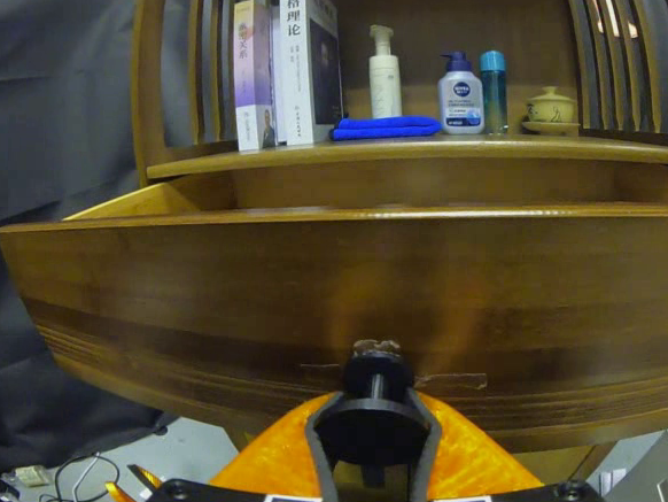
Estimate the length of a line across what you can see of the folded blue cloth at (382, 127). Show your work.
Physical span ~ 13.9 cm
Edge pixels: (331, 130), (440, 125)
Span in the image = sqrt((440 - 331)**2 + (130 - 125)**2) = 109 px
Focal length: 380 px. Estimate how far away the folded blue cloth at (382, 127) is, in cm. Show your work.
Depth = focal length * physical span / span in the image = 380 * 13.9 / 109 = 48.5 cm
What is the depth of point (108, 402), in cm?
80.2
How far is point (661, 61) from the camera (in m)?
0.28
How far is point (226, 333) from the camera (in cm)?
16.3
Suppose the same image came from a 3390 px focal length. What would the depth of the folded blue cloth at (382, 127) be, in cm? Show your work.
Depth = focal length * physical span / span in the image = 3390 * 13.9 / 109 = 432.3 cm
